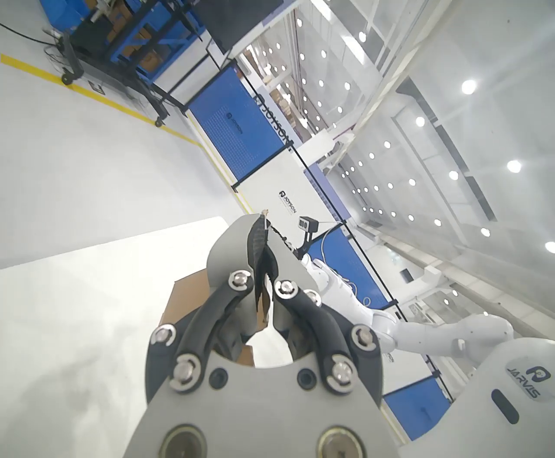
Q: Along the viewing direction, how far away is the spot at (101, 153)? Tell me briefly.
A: 4 feet, roughly.
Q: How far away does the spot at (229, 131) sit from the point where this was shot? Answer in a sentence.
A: The camera is 10 feet from the spot at (229, 131).
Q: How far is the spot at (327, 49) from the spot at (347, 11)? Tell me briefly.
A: Around 3 feet.
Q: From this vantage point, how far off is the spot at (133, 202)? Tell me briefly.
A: About 4 feet.
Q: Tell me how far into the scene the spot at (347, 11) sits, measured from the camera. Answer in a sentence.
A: I'd say 12 feet.
